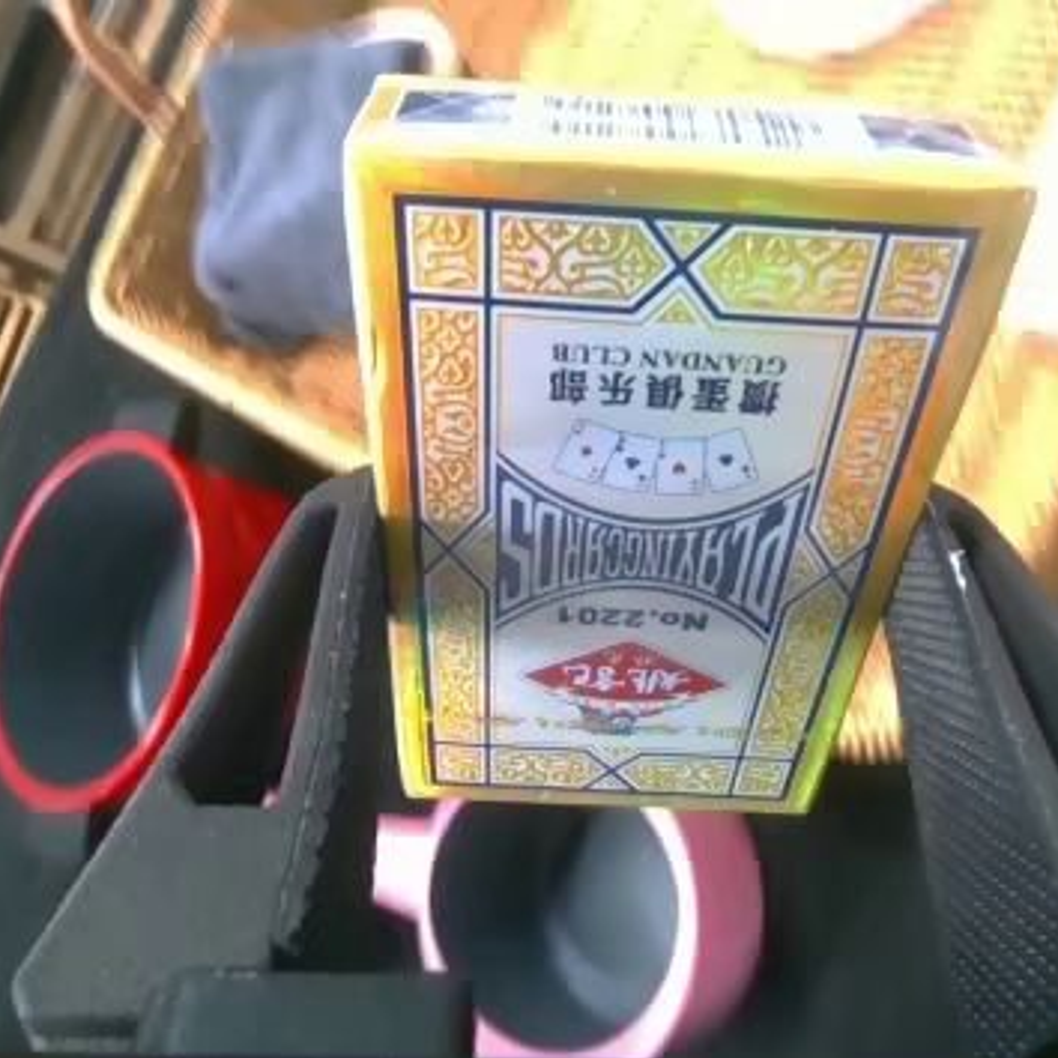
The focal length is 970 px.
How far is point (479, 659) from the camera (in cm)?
13.9
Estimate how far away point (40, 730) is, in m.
0.397
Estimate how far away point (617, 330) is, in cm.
10.5
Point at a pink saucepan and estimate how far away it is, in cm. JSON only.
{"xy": [584, 910], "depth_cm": 30.9}
